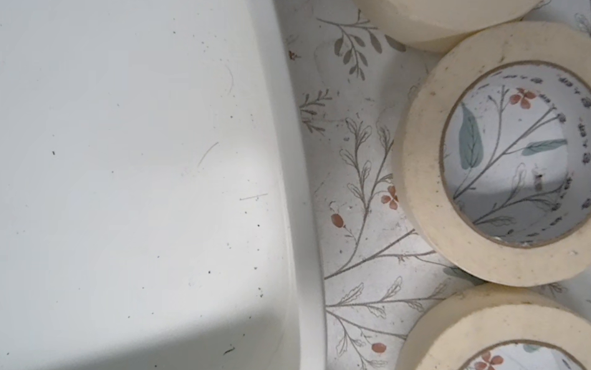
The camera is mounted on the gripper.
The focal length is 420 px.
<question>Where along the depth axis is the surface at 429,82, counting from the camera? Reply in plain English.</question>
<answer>The distance between the lens and the surface at 429,82 is 0.196 m.</answer>
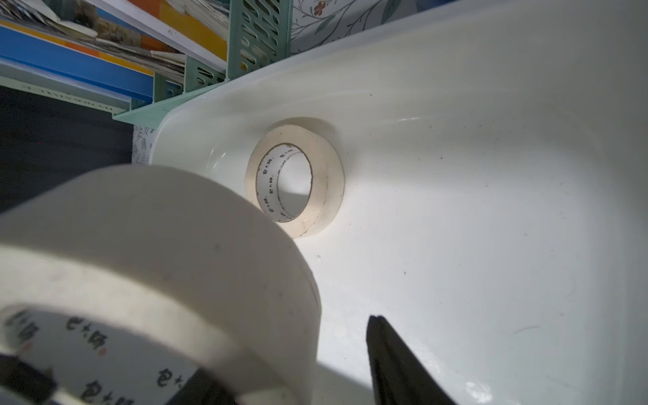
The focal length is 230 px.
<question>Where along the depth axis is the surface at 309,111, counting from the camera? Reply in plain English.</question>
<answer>The distance between the lens and the surface at 309,111 is 0.242 m.</answer>
